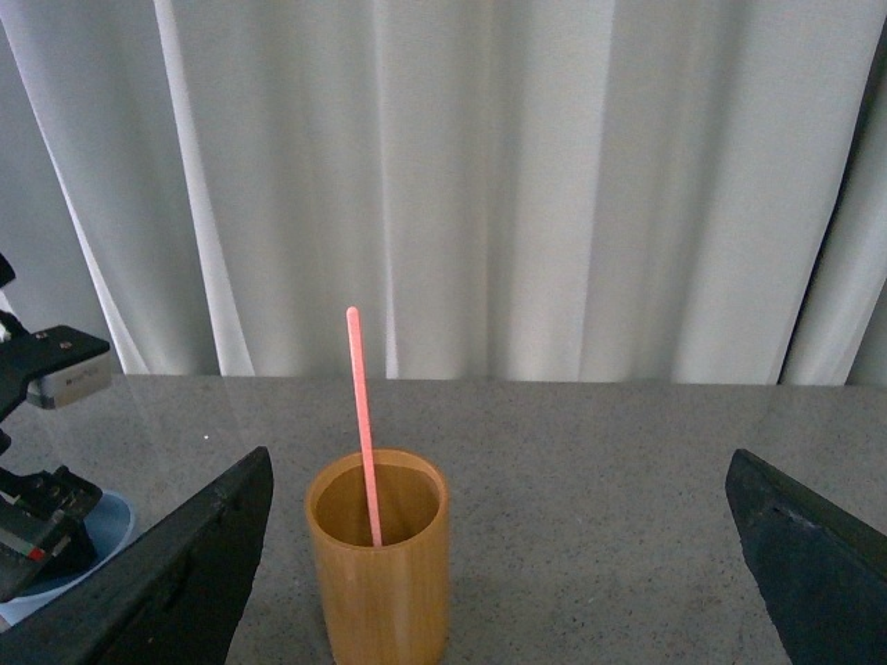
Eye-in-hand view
Prompt: Does the blue cup at (101, 528) lie on the left-hand or right-hand side of the gripper?
Response: left

Prompt: How distant is the holder at (379, 568) from the gripper fingertips? Measure in cm.
Response: 21 cm

Prompt: wrist view, how much up or down to line the jaws with the blue cup at (101, 528)? Measure in cm.
Response: down by 20 cm

Prompt: Does the TCP fall short of the blue cup at (101, 528) after 30 cm along its heading?
Response: no

